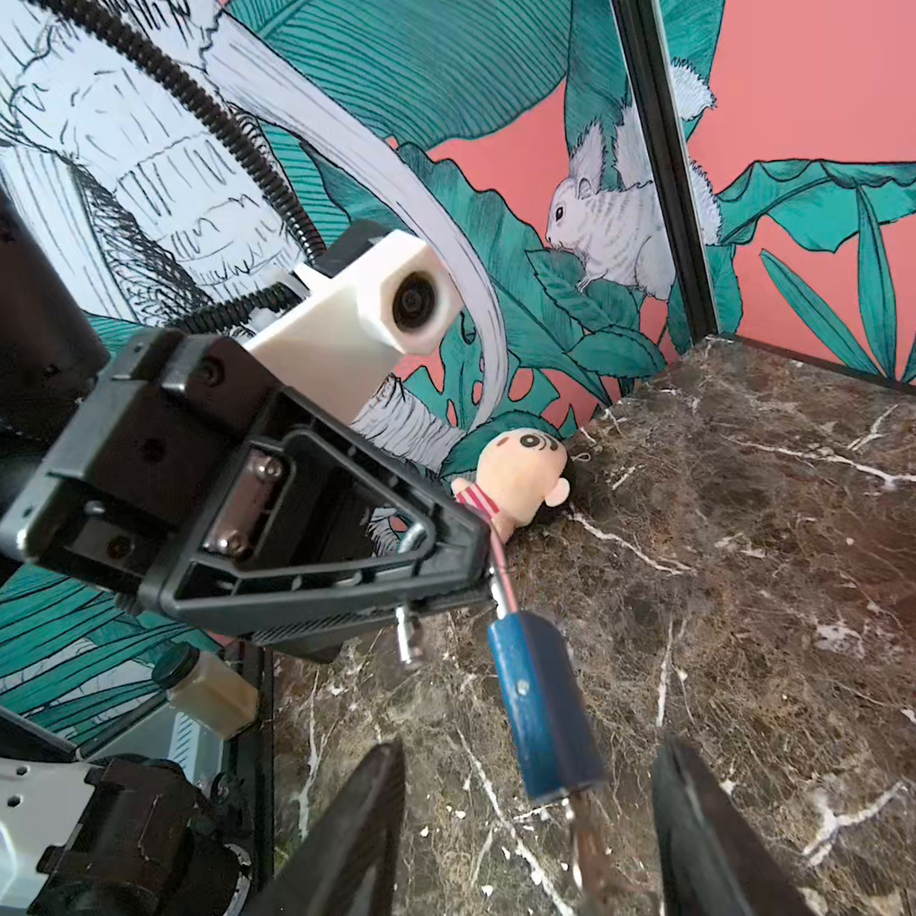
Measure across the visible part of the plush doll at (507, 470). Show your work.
Real span ≈ 8.6 cm
Edge pixels: (485, 448), (541, 503)
Apparent span = √((541 - 485)² + (503 - 448)²) = 78 px
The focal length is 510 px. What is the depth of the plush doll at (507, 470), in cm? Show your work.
Depth = focal length · real span / apparent span = 510 · 8.6 / 78 = 56.2 cm
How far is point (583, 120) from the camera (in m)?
0.608
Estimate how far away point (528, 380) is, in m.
0.705
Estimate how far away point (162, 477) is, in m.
0.133
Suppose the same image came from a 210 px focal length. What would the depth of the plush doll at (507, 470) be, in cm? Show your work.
Depth = focal length · real span / apparent span = 210 · 8.6 / 78 = 23.2 cm
